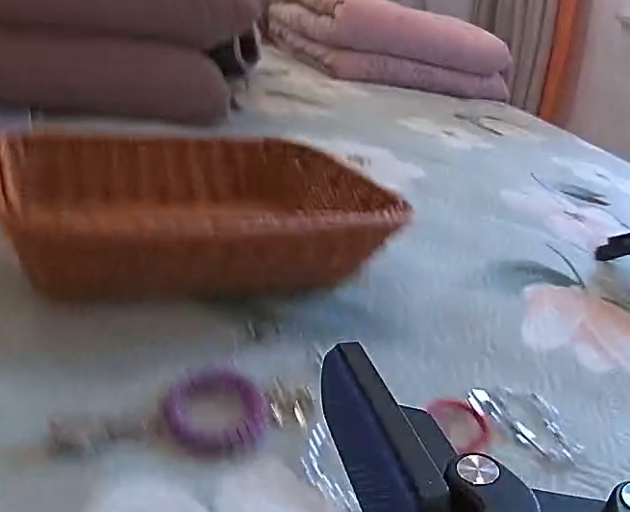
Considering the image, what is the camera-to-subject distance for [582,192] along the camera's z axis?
92.4cm

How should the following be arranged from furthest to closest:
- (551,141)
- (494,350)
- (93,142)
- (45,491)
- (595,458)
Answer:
(551,141) > (93,142) > (494,350) > (595,458) > (45,491)

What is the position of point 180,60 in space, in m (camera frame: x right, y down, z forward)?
(-0.173, -0.259, 0.742)

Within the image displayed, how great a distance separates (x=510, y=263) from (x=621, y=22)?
1.891m

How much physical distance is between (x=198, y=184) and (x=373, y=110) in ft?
2.343

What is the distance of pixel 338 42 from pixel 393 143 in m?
0.638

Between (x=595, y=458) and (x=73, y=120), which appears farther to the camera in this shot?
(x=73, y=120)

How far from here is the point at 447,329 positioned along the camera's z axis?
41.9cm

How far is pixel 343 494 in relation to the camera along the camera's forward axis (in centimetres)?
26.3

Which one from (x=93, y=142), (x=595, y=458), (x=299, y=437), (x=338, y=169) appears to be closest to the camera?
(x=299, y=437)

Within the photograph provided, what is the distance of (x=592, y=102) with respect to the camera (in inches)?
82.34

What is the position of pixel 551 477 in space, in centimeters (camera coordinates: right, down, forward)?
(13.7, 12.2, 29.7)

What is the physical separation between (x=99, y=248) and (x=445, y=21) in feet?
4.952

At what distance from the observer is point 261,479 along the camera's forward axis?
0.851 feet

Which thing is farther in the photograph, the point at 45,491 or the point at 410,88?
the point at 410,88

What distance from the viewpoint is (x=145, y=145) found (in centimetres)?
47.0

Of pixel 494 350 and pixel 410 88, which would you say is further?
pixel 410 88

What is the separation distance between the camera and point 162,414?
279 mm

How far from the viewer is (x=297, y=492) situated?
0.258m

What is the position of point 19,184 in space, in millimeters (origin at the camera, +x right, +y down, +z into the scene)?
(-226, -54, 414)

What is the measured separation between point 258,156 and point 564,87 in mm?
2008

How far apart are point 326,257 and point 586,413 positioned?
0.210m

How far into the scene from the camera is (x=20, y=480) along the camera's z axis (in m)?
0.215
